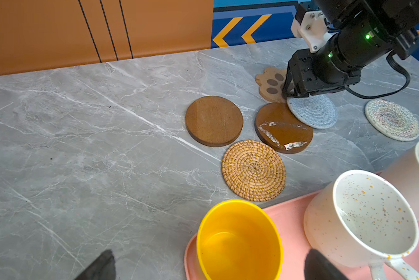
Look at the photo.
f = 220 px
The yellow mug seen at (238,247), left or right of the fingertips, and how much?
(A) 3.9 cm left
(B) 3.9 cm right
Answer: B
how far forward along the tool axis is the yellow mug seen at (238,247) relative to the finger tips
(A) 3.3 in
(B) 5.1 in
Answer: B
